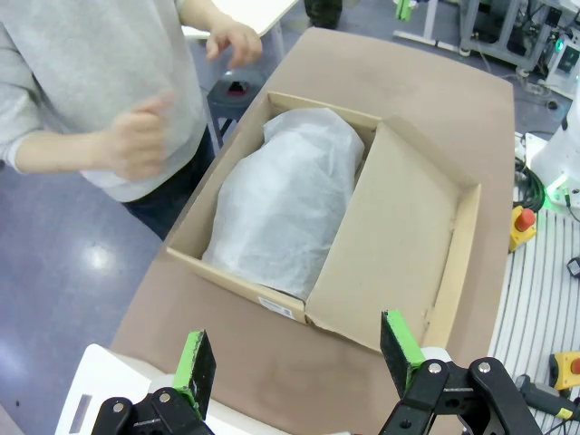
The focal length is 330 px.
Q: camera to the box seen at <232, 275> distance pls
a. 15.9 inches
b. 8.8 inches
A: a
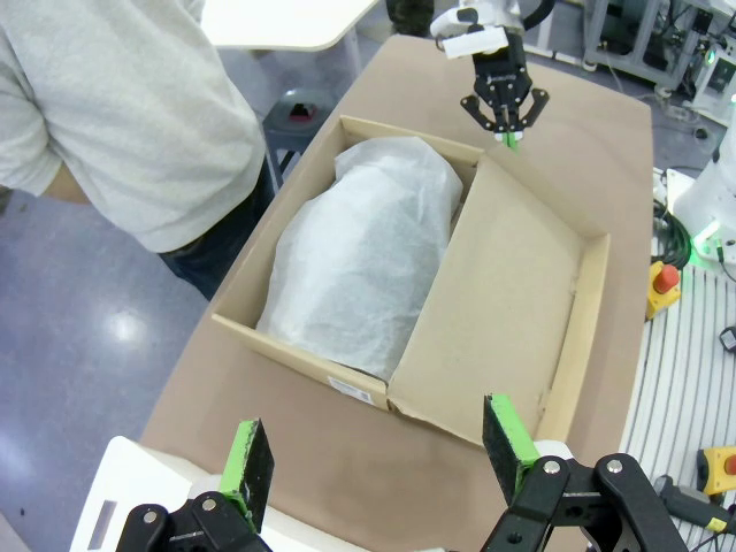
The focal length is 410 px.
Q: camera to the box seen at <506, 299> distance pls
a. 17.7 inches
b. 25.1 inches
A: a
